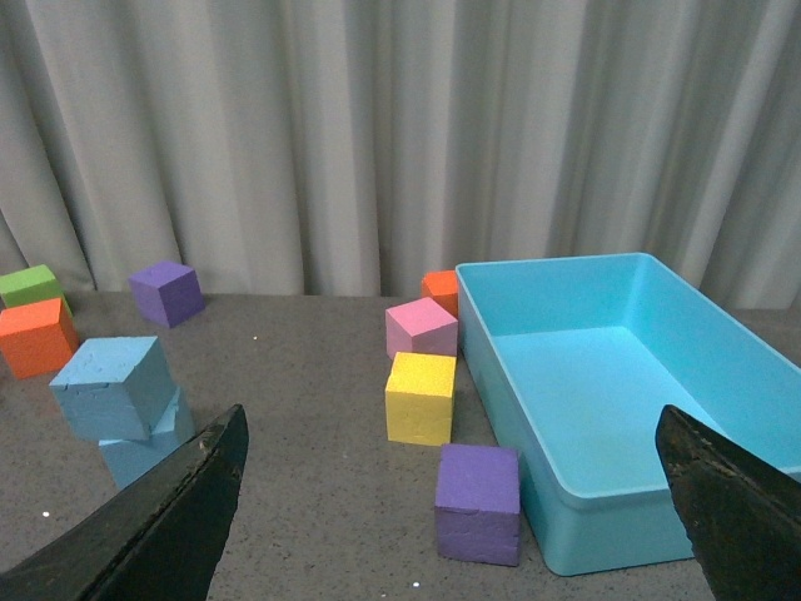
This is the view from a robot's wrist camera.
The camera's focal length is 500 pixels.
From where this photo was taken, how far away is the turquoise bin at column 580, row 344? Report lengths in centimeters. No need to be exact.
It's about 60 centimeters away.
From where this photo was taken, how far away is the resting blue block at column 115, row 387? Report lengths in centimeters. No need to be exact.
It's about 36 centimeters away.
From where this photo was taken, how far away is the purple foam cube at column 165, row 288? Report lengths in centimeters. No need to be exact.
It's about 62 centimeters away.
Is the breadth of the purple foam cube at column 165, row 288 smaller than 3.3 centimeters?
No
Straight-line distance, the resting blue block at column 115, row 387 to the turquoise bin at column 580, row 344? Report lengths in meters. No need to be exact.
0.48 meters
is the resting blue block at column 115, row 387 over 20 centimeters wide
No
